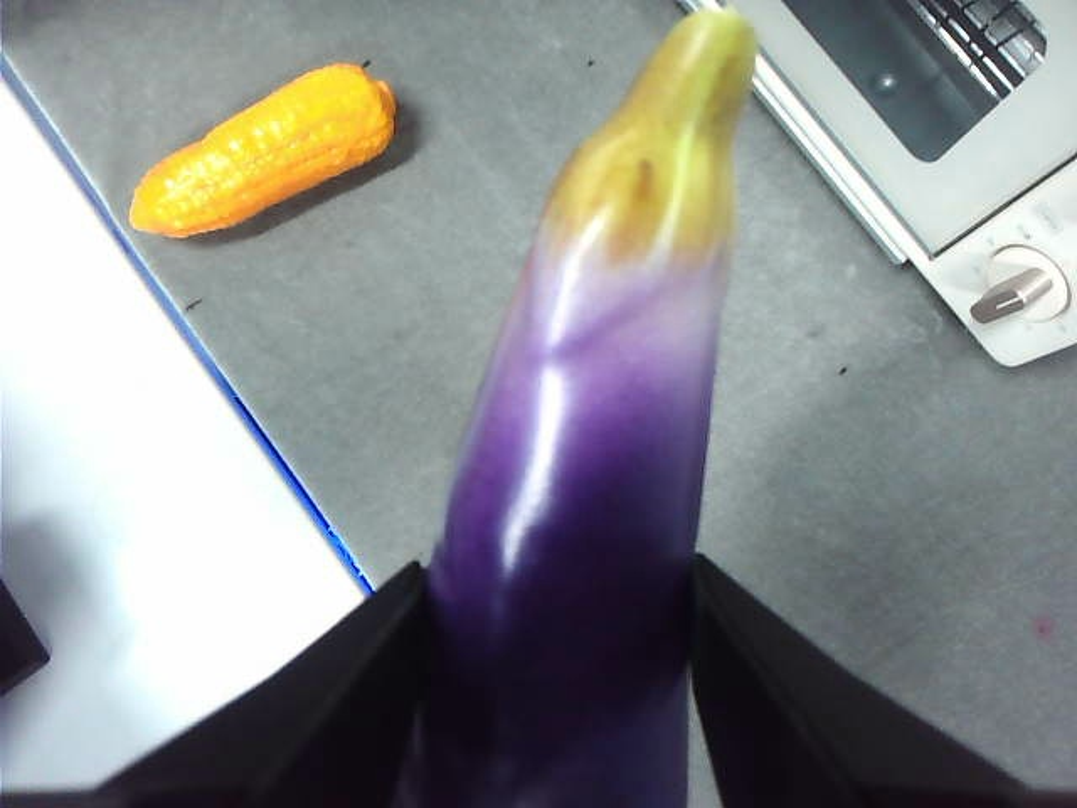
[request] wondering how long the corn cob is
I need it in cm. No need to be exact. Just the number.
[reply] 14
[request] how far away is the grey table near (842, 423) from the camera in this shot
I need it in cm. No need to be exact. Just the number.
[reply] 39
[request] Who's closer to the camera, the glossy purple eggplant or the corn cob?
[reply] glossy purple eggplant
